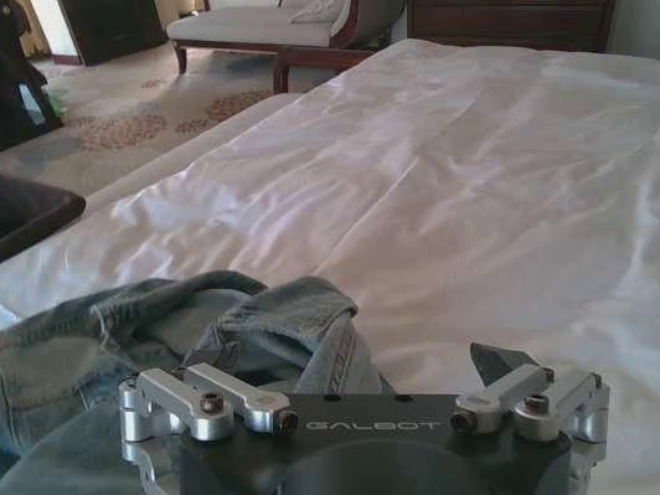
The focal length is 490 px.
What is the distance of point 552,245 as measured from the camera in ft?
2.186

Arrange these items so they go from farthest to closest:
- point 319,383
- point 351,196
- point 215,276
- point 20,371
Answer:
point 351,196 → point 215,276 → point 20,371 → point 319,383

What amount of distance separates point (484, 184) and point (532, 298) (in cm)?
28.0

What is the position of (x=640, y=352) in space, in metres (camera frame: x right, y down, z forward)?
(0.330, 0.112, 0.510)

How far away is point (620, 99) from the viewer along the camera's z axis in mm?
1088

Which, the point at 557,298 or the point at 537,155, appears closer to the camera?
the point at 557,298

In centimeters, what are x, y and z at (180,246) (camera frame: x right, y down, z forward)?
(-23.5, -0.2, 76.3)

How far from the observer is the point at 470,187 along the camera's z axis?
810mm

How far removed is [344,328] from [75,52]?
4.988 m

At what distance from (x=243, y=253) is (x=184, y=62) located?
3.709 metres

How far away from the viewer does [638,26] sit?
2.859m

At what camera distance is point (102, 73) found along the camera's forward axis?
4202 mm

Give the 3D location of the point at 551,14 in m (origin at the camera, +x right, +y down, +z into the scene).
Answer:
(1.217, -1.284, 2.615)

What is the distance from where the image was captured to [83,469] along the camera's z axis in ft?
1.043

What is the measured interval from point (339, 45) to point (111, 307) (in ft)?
9.624

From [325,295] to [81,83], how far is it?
4.353 m

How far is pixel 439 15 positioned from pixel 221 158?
2463mm

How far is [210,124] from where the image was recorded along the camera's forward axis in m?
2.946

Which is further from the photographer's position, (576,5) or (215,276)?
(576,5)

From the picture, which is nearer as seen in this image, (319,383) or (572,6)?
(319,383)

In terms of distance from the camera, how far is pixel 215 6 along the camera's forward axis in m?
4.329

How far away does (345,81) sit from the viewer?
129.7cm

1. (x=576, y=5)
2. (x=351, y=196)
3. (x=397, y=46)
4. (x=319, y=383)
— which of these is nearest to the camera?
(x=319, y=383)
